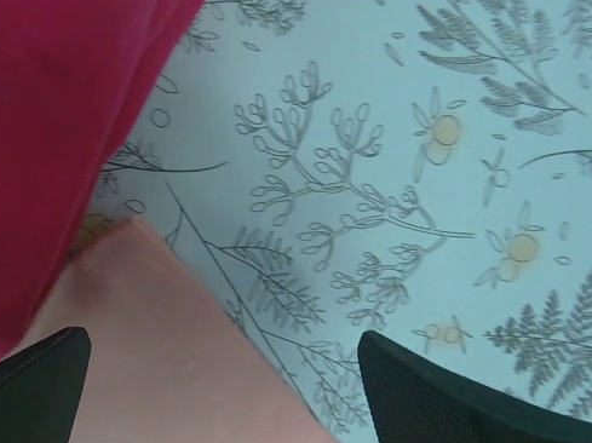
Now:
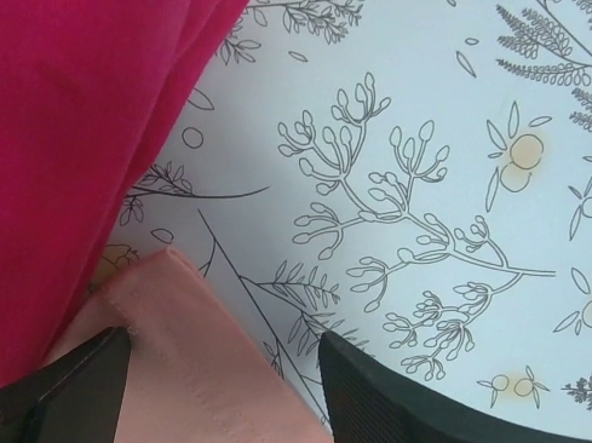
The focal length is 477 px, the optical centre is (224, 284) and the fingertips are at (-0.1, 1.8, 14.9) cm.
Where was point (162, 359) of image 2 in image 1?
[133, 319]
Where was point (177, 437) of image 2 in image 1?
[148, 393]
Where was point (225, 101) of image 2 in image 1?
[188, 85]
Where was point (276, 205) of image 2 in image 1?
[235, 177]
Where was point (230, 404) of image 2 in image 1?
[198, 361]
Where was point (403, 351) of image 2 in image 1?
[349, 306]
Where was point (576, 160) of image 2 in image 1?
[487, 137]
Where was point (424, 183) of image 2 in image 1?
[362, 157]
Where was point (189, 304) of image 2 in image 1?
[159, 268]
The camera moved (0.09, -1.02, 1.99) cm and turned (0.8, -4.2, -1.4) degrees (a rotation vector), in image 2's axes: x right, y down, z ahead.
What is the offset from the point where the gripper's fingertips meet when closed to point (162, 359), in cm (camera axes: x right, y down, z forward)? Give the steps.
In image 1: (133, 319)
Lens distortion: small
With the camera's turn undone = (133, 319) rotated by (-0.8, 4.2, 1.4) degrees = (168, 323)
Disparity in y = 323 − 359 = -36 px
Pixels from centre = 323 − 284 = 39 px
Depth = (focal length × move down − pixels from centre × move ahead) ÷ disparity = (477 × (-1.02) − 39 × 1.99) ÷ (-36) = (-486.54 − 77.61) ÷ (-36) = -564.15 ÷ (-36) = 15.7 cm
Right of the camera = (x − centre x) × depth ÷ focal length = (162 − 224) × 15.7 ÷ 477 = -2.0 cm
Down from the camera = (y − centre y) × depth ÷ focal length = (359 − 284) × 15.7 ÷ 477 = 2.5 cm
Offset = (right, down, depth) − fingertips = (-2.0, 2.5, 15.7) − (-0.1, 1.8, 14.9) = (-1.9, 0.7, 0.8) cm
Between the fingers? maybe
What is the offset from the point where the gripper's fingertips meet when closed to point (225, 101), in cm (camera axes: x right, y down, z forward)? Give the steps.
In image 1: (188, 85)
Lens distortion: small
With the camera's turn undone = (188, 85) rotated by (-0.8, 4.2, 1.4) degrees = (228, 93)
Disparity in y = 93 − 101 = -8 px, too small to triangulate
Depth by eye ≈ 13.7 cm
Right of the camera = (x − centre x) × depth ÷ focal length = (225 − 224) × 13.7 ÷ 477 = 0.0 cm
Down from the camera = (y − centre y) × depth ÷ focal length = (101 − 284) × 13.7 ÷ 477 = -5.3 cm
Offset = (right, down, depth) − fingertips = (0.0, -5.3, 13.7) − (-0.1, 1.8, 14.9) = (0.1, -7.1, -1.2) cm
Between the fingers? no
